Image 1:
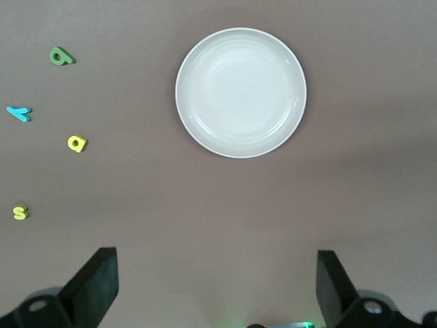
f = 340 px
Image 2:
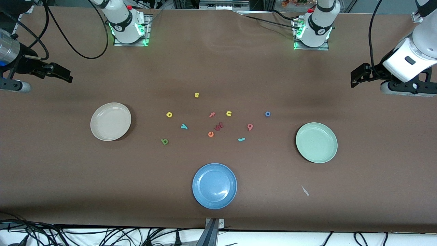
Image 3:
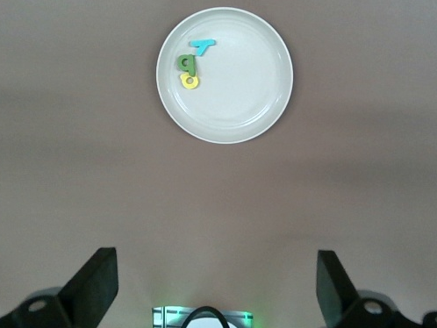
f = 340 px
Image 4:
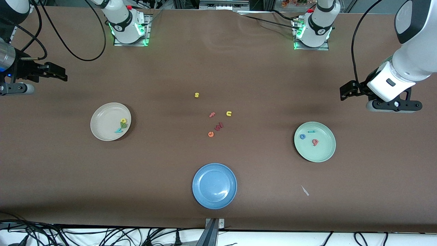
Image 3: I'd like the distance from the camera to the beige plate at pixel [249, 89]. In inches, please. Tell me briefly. Around 20.3 in.
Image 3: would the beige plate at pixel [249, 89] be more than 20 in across No.
